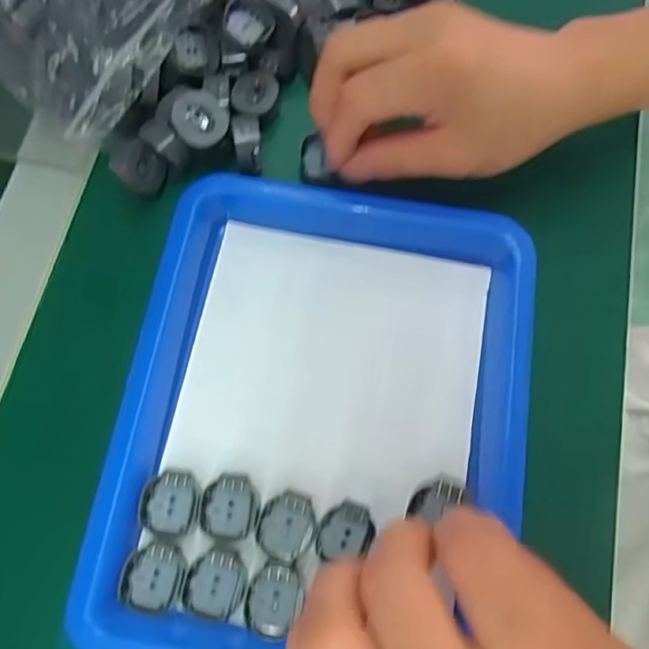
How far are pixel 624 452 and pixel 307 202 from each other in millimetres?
231

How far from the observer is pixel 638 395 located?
34.3 centimetres

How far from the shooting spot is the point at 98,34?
0.919 ft

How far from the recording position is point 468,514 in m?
0.192

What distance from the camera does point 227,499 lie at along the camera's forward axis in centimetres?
25.0

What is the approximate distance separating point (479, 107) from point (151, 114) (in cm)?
17.0

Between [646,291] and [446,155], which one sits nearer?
[446,155]

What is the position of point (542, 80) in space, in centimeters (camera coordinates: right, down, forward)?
(9.4, -10.5, 24.4)

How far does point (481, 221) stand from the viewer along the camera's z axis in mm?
274

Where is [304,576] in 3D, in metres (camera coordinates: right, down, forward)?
(-0.008, 0.106, 0.238)

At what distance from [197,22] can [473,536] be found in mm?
275

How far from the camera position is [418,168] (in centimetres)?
26.8

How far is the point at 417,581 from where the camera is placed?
0.538 feet

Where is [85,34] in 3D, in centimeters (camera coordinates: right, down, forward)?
(-11.8, -14.3, 27.9)

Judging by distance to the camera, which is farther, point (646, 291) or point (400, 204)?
point (646, 291)

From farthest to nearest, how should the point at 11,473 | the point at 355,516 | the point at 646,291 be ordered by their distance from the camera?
the point at 646,291, the point at 11,473, the point at 355,516

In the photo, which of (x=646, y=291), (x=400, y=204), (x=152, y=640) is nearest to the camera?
(x=152, y=640)

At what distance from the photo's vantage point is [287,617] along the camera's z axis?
0.772 feet

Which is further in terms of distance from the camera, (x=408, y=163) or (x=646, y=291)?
(x=646, y=291)

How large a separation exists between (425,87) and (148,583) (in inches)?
9.30

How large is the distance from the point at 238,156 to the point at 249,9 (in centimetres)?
8.1

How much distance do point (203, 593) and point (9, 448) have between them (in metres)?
0.286

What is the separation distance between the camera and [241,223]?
0.294 metres
